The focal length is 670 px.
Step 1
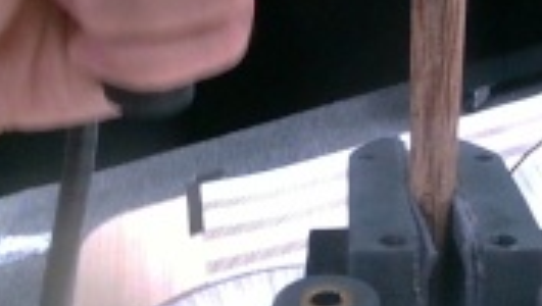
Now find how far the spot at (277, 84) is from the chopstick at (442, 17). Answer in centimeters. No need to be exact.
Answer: Approx. 130 centimeters.
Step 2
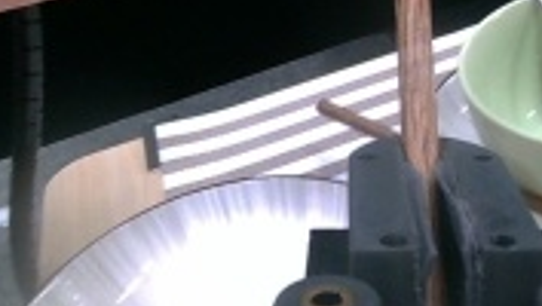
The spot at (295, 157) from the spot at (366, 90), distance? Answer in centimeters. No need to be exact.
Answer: Approx. 7 centimeters.
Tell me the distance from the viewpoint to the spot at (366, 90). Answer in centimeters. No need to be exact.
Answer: Approx. 40 centimeters.
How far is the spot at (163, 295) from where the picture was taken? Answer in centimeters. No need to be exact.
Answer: Approx. 29 centimeters.
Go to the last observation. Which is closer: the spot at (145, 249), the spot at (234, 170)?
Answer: The spot at (145, 249).
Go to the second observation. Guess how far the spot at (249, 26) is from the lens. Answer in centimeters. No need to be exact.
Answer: Approx. 137 centimeters.
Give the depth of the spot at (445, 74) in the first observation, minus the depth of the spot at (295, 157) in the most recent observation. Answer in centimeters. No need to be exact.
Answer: -28 centimeters.
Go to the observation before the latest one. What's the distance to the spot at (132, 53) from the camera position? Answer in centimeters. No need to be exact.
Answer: Approx. 17 centimeters.
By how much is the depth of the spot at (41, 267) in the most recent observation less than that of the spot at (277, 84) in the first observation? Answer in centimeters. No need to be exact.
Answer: 102 centimeters.
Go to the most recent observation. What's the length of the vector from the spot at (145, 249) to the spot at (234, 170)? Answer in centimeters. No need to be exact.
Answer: Approx. 9 centimeters.
